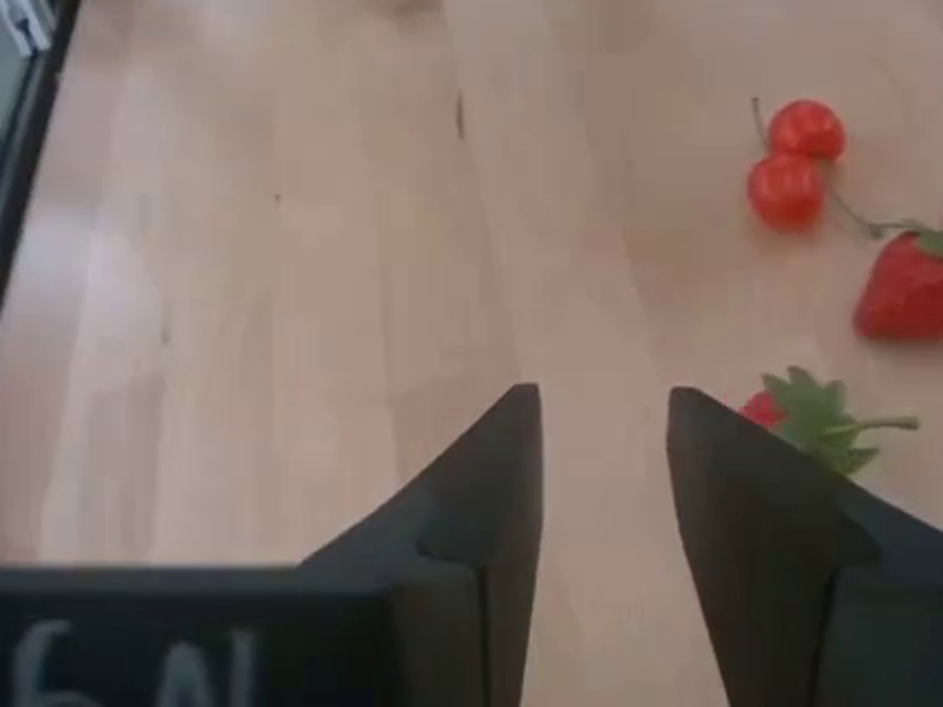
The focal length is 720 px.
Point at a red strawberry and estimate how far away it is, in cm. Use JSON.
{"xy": [926, 299], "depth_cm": 20.2}
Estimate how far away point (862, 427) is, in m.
0.20
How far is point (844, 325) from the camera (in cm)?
22.7
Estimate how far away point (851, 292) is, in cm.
23.2
